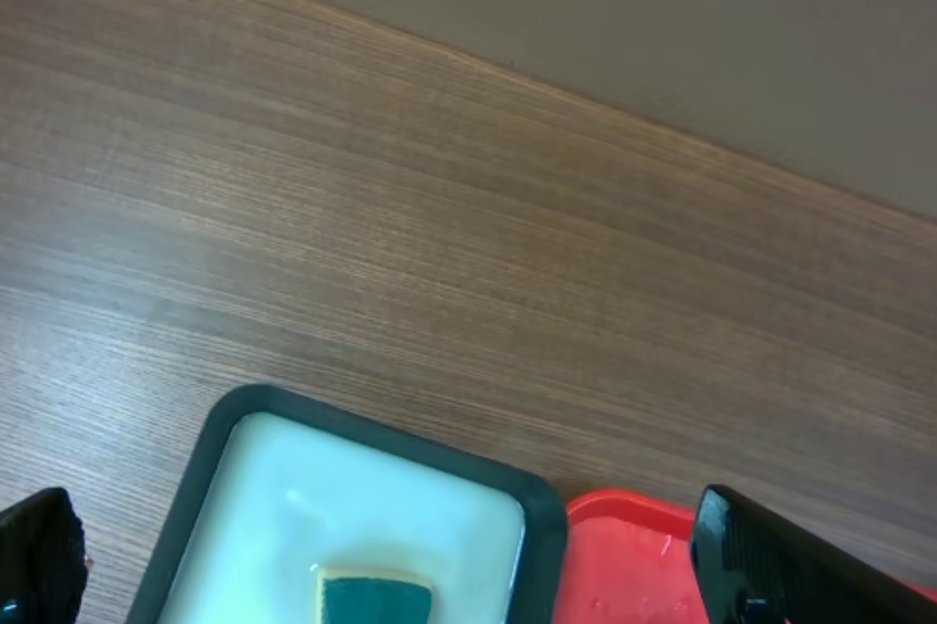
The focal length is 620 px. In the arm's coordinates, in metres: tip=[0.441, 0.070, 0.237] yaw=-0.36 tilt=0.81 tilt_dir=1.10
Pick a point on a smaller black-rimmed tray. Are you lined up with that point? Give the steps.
Smaller black-rimmed tray: pixel (208, 511)
Going straight down, the gripper lands at: (328, 526)
Error right in the picture: about -0.062 m
Error up in the picture: about 0.006 m
Picture right, in the arm's axes = (cos(yaw), sin(yaw)) = (cos(-0.36), sin(-0.36)) = (0.936, -0.352)
Picture up, in the arm's axes = (-sin(yaw), cos(yaw)) = (0.352, 0.936)
Move = error right * picture right + error up * picture up = -0.062 * (0.936, -0.352) + 0.006 * (0.352, 0.936) = (-0.056, 0.027) m
New position = tip + move = (0.441, 0.070) + (-0.056, 0.027) = (0.385, 0.097) m
Length of the move = sqrt((-0.056)^2 + 0.027^2) = 0.062 m
Lined up (within 0.02 m)? 0.062 >= 0.02, so no
